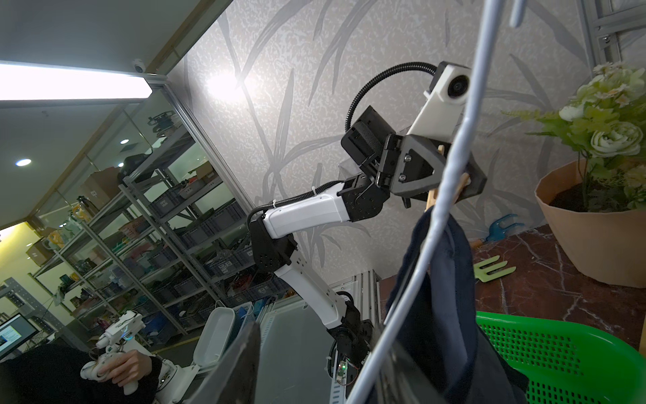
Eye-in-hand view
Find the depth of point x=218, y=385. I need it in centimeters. 6.3 cm
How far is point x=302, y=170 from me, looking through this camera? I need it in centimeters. 78.3 cm
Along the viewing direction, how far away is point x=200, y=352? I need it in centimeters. 108.1 cm
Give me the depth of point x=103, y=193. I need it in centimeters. 249.1 cm
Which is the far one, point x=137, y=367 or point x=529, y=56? point x=137, y=367
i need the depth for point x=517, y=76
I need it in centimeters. 57.5 cm
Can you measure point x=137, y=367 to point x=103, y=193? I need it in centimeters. 254.9 cm
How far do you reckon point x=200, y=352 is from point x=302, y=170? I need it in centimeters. 96.3 cm
